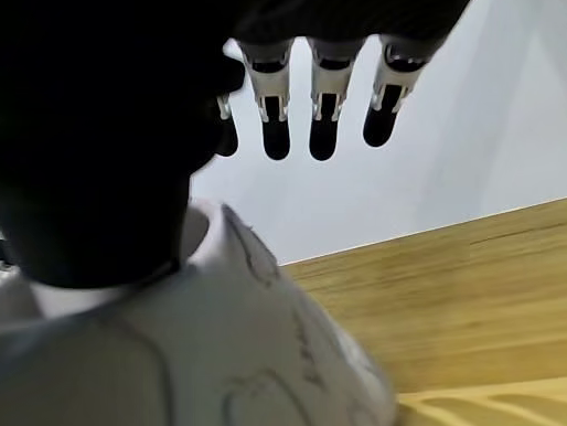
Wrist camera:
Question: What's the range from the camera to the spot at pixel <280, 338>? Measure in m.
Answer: 0.088 meters

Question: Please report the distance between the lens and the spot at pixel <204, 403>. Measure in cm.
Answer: 5.2 centimeters

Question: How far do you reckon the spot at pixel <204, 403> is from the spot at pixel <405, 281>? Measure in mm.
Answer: 165 millimeters

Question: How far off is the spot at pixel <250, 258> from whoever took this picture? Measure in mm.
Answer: 96 millimeters

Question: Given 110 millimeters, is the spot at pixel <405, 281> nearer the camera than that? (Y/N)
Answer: N

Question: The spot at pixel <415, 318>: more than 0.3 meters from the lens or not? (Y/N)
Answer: N

